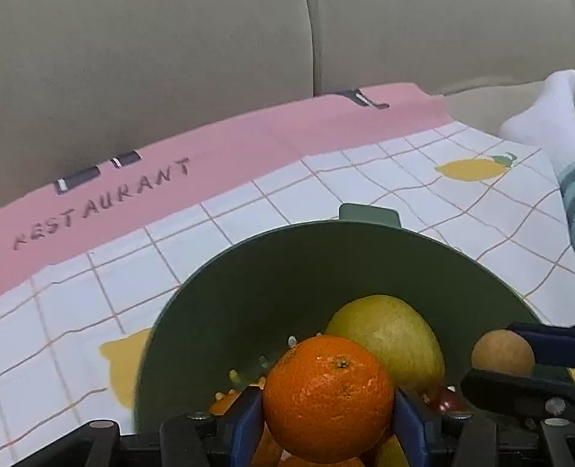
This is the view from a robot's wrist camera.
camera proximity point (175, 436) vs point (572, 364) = point (175, 436)
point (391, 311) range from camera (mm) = 214
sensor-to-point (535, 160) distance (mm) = 391
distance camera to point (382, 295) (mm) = 226
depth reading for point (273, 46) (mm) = 464
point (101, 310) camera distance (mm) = 274
